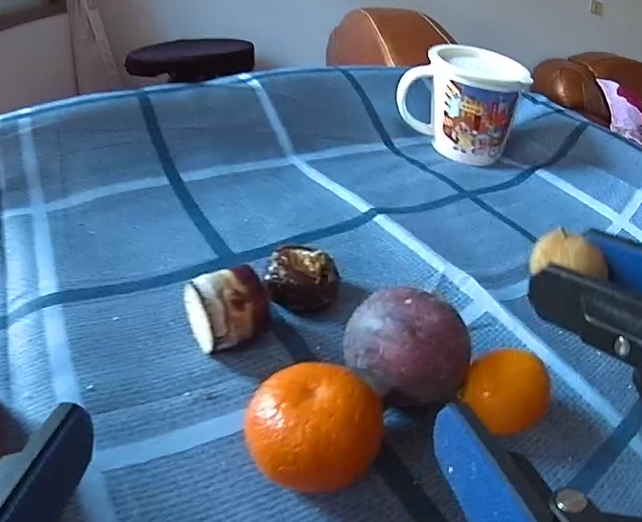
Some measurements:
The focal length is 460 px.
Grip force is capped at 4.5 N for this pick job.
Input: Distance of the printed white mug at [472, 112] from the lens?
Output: Approx. 37.6 cm
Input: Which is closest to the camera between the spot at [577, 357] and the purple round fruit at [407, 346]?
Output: The purple round fruit at [407, 346]
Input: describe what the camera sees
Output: A blue checked cloth with two orange citrus fruits, a purple round fruit, two brown chunks, a small tan round item and a printed white mug, with gripper jaws at the edges and brown leather seats behind.
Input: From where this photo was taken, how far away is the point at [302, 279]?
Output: Approx. 22.0 cm
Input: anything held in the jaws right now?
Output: no, nothing gripped
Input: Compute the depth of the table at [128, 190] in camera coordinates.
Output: Approx. 30.0 cm
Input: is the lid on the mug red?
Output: no, it's white
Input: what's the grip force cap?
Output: The grip force cap is 4.5 N.
